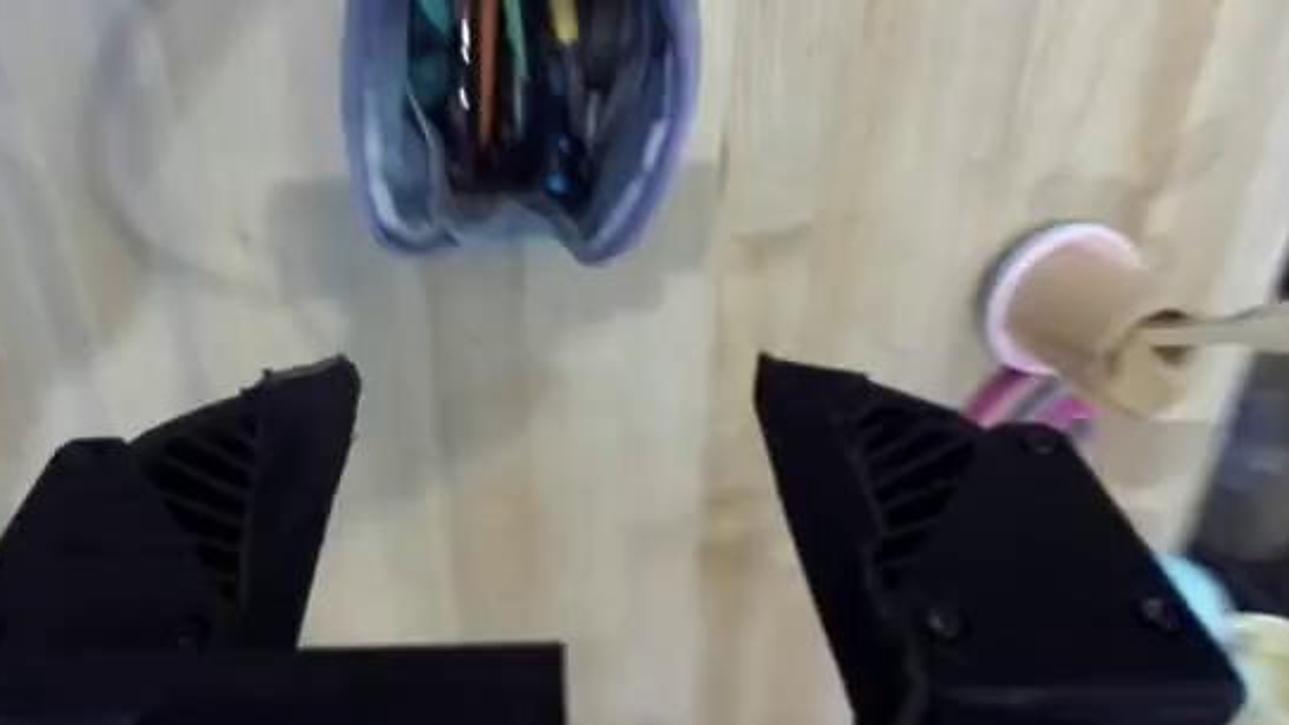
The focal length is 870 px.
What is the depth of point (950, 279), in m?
0.432
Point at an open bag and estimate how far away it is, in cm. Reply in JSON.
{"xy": [519, 70], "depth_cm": 31.5}
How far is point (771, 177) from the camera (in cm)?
39.3
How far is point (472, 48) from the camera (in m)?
0.309
